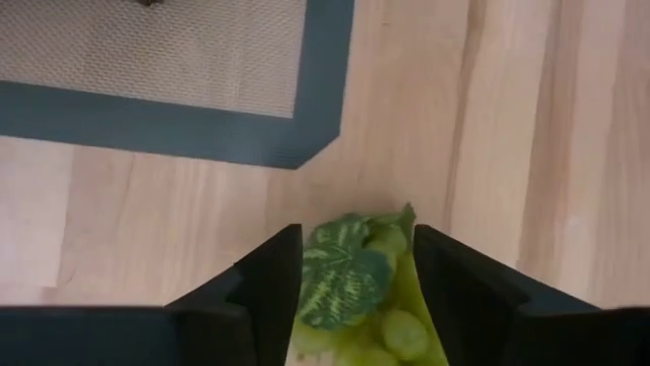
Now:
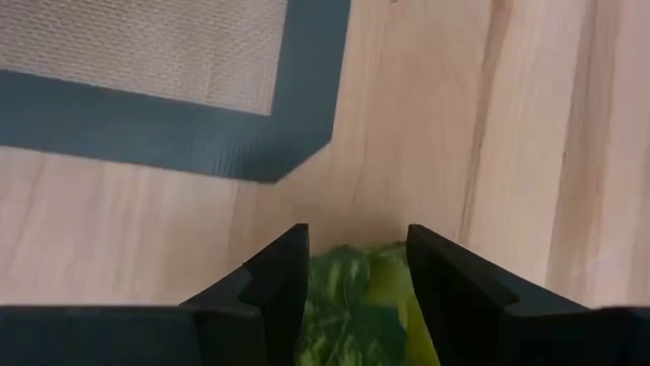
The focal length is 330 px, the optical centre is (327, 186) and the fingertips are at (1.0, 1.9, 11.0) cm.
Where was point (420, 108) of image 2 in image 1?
[409, 108]
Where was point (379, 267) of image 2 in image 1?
[374, 226]
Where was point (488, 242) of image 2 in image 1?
[469, 210]
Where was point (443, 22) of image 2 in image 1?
[426, 40]
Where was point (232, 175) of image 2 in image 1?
[264, 164]
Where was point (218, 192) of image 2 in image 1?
[255, 176]
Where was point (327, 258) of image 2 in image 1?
[337, 222]
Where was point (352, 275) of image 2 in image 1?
[354, 232]
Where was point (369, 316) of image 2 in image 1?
[365, 258]
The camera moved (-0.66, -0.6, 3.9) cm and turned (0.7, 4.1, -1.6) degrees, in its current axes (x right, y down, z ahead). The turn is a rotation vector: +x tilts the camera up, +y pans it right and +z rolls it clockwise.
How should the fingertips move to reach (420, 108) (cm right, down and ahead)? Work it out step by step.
In image 1: (409, 108)
Lens distortion: small
Without the rotation = (409, 108) rotated by (-0.7, -4.1, 1.6) degrees = (386, 115)
Shift in x = 386 - 420 = -34 px
Pixels from centre = 386 - 327 = 59 px
Depth = (focal length · move right - pixels from centre · move ahead) / shift = (330 · (-0.66) - 59 · 3.9) / (-34) = (-217.8 - 230.1) / (-34) = -447.9 / (-34) = 13.2 cm
Right of the camera = (x - centre x) · depth / focal length = (420 - 327) · 13.2 / 330 = 3.7 cm
Down from the camera = (y - centre y) · depth / focal length = (108 - 186) · 13.2 / 330 = -3.1 cm
From the fingertips = (right, down, depth) - fingertips = (3.7, -3.1, 13.2) - (1.0, 1.9, 11.0) = (2.7, -5.0, 2.2) cm
Between the fingers? no
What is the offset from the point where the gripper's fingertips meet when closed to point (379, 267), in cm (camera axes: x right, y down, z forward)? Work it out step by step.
In image 1: (374, 226)
Lens distortion: small
Without the rotation = (374, 226) rotated by (-0.7, -4.1, 1.6) degrees = (349, 231)
Shift in y = 231 - 267 = -36 px
Pixels from centre = 231 - 186 = 45 px
Depth = (focal length · move down - pixels from centre · move ahead) / shift = (330 · (-0.6) - 45 · 3.9) / (-36) = (-198 - 175.5) / (-36) = -373.5 / (-36) = 10.4 cm
Right of the camera = (x - centre x) · depth / focal length = (379 - 327) · 10.4 / 330 = 1.6 cm
Down from the camera = (y - centre y) · depth / focal length = (267 - 186) · 10.4 / 330 = 2.6 cm
From the fingertips = (right, down, depth) - fingertips = (1.6, 2.6, 10.4) - (1.0, 1.9, 11.0) = (0.6, 0.7, -0.6) cm
Between the fingers? yes
